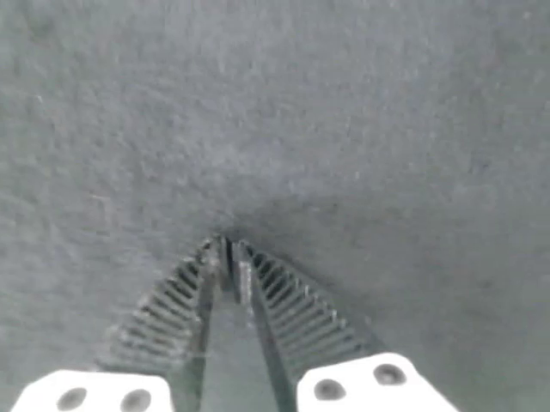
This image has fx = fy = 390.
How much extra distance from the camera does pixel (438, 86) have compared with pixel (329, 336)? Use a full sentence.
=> From the camera, pixel (438, 86) is more distant than pixel (329, 336) by 2.0 cm.
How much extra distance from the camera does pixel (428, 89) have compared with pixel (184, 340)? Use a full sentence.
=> From the camera, pixel (428, 89) is more distant than pixel (184, 340) by 2.2 cm.
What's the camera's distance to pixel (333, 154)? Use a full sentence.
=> Along the camera's viewing axis, pixel (333, 154) is 11.4 cm out.
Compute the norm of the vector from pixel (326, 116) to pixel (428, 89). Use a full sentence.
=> The straight-line distance between pixel (326, 116) and pixel (428, 89) is 2.9 cm.
